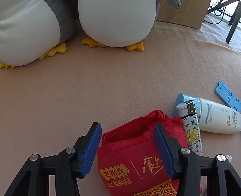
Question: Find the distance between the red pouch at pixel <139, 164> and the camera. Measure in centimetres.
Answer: 10.4cm

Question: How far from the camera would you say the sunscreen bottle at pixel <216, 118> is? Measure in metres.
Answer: 0.139m

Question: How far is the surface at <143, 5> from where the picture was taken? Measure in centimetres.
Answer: 13.0cm

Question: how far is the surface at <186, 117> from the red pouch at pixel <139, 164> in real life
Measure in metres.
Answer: 0.075m

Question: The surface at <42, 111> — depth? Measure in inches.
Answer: 6.1in

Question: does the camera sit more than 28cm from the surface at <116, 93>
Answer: no

